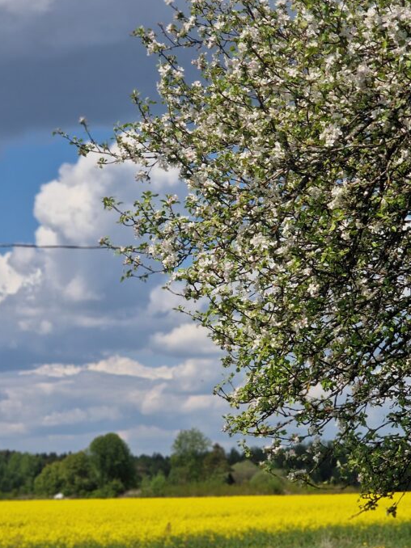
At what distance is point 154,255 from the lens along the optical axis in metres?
17.2

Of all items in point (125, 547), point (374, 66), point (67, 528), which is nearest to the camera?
point (374, 66)

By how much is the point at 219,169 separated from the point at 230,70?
140 centimetres

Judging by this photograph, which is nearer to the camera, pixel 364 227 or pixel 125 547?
pixel 364 227

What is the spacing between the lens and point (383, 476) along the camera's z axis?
49.5 feet

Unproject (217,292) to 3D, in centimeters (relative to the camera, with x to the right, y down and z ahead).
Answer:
(11, 17, 1469)

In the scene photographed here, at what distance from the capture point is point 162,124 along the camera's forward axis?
17.6 meters

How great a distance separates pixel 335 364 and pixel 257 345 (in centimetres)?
75

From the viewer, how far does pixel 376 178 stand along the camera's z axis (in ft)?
38.8

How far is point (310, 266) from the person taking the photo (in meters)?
12.8

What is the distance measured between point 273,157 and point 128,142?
5.51 metres

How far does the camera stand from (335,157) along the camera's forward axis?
1244 centimetres

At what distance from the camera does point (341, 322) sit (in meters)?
13.2

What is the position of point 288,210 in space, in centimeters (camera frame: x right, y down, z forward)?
(68, -52, 1300)

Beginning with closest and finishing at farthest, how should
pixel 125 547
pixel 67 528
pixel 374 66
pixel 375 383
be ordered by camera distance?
pixel 374 66
pixel 375 383
pixel 125 547
pixel 67 528

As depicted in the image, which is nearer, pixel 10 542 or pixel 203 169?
pixel 203 169

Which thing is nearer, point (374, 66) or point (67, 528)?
point (374, 66)

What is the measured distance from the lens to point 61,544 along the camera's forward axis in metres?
57.3

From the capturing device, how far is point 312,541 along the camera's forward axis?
191ft

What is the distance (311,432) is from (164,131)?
13.9 feet

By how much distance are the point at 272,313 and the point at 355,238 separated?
1.51 meters

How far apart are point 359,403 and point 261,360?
98cm

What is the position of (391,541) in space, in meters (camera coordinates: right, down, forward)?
(6.66, 9.55, 56.00)
